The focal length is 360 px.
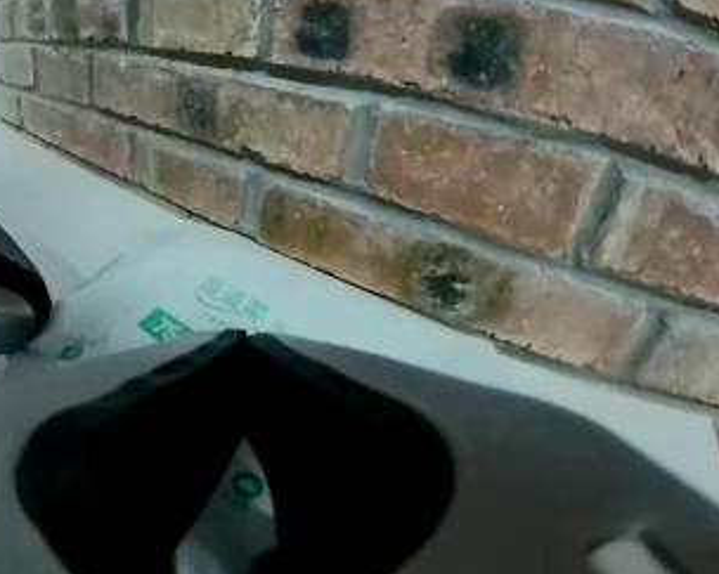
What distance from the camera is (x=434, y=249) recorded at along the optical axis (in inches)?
8.01

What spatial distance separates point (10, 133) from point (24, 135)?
33mm

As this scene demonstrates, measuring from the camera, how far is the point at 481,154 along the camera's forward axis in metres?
0.168

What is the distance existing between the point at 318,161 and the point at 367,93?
0.161 feet

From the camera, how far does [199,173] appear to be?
22.6 centimetres

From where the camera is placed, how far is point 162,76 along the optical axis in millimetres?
190

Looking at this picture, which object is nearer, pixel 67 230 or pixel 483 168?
pixel 483 168

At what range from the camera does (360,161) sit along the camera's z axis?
0.187 meters

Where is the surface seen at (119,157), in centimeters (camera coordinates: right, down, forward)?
(-20.3, -10.3, 24.5)

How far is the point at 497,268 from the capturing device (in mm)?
199

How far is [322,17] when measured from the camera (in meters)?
0.147

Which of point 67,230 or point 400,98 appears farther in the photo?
point 67,230

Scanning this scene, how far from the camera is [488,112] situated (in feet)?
0.513

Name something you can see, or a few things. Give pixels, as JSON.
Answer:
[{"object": "pack", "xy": [185, 284]}]

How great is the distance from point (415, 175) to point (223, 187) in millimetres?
129

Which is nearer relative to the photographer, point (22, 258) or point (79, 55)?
point (22, 258)

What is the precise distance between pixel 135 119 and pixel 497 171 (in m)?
0.254

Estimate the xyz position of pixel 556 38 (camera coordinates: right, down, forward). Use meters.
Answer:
(0.093, -0.095, 0.130)
